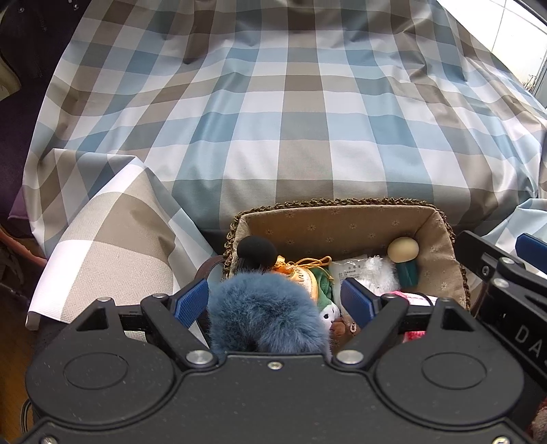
Looking through the camera, pixel (x=167, y=348) is about 66 mm away.
Between the blue plush at (x=266, y=314) and the basket at (x=335, y=225), the one that comes first in depth is the blue plush.
Between the blue plush at (x=266, y=314) and pixel (x=167, y=348), the distance is 92 mm.
The distance of pixel (x=460, y=179) from pixel (x=192, y=271) is about 335 mm.
In camera coordinates, pixel (x=460, y=179) has a depth of 268 mm.
From pixel (x=135, y=33) to the basket at (x=335, y=225) it is 620 mm.
